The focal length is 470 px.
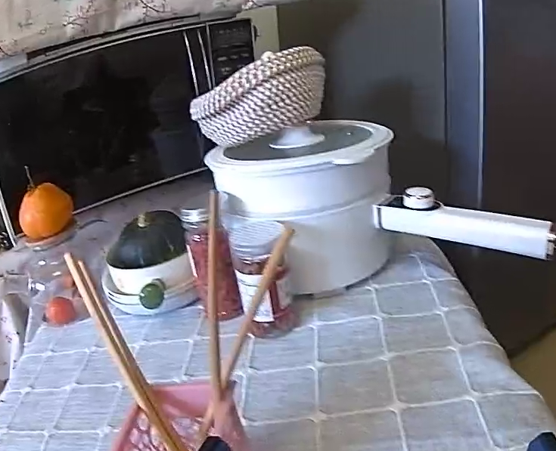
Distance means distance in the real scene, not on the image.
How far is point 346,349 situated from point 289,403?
0.094 m

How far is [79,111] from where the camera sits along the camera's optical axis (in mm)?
672

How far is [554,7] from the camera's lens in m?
0.588

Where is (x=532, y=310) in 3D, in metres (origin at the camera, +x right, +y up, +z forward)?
(0.490, -0.154, 0.795)

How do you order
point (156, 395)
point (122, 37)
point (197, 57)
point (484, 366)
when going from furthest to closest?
point (197, 57)
point (122, 37)
point (484, 366)
point (156, 395)

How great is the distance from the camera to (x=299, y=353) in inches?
19.22

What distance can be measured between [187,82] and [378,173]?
370 mm

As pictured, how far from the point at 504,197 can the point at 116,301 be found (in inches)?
23.04

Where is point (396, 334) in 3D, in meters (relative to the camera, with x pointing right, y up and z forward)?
(0.128, -0.118, 0.485)

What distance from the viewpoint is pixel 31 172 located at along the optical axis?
2.171 ft

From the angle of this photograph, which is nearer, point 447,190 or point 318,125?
point 318,125

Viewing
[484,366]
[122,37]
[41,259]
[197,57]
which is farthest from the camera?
[197,57]

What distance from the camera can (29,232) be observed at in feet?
1.945

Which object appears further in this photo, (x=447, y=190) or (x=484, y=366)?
(x=447, y=190)

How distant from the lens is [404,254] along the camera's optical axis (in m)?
0.641

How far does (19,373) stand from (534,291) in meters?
0.879

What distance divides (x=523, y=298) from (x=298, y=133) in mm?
525

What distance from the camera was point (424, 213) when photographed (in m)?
0.519

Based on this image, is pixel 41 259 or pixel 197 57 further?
pixel 197 57

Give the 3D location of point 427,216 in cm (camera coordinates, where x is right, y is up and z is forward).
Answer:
(17.0, 1.3, 51.7)

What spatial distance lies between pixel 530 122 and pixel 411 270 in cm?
30.7

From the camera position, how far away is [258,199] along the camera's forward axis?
532mm

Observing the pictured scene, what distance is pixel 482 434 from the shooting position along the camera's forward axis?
332 millimetres
